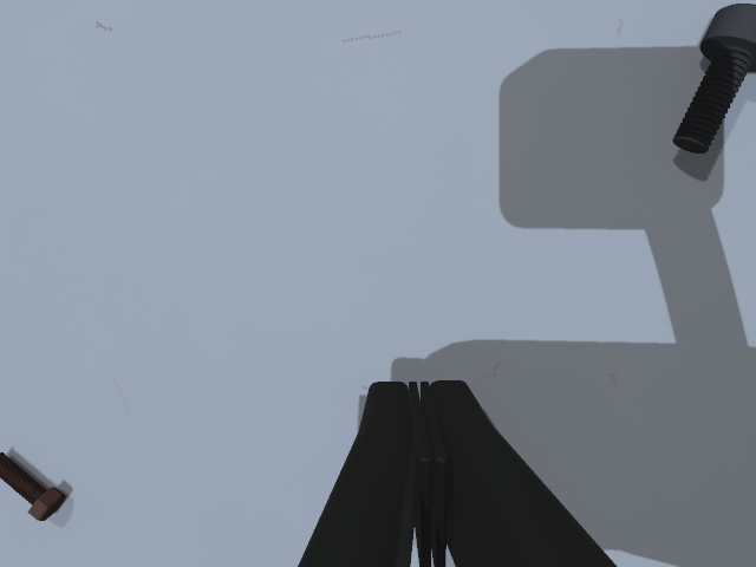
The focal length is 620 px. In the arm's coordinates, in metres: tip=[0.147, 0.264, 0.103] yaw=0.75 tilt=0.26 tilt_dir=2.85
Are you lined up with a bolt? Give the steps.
Bolt: at (722, 77)
Spot straight below the gripper: (421, 415)
Offset right in the picture ≈ 0.067 m
Offset up in the picture ≈ 0.075 m
Picture right, in the arm's axes = (cos(yaw), sin(yaw)) = (cos(0.75), sin(0.75)) = (0.732, 0.682)
Picture up, in the arm's axes = (-sin(yaw), cos(yaw)) = (-0.682, 0.732)
Move = offset right × picture right + offset up × picture up = 0.067 × (0.732, 0.682) + 0.075 × (-0.682, 0.732) = (-0.002, 0.101) m
New position = tip + move = (0.147, 0.264) + (-0.002, 0.101) = (0.145, 0.365) m
Length of the move = √((-0.002)² + 0.101²) = 0.101 m
Lined up (within 0.02 m)? 0.101 ≥ 0.02, so no
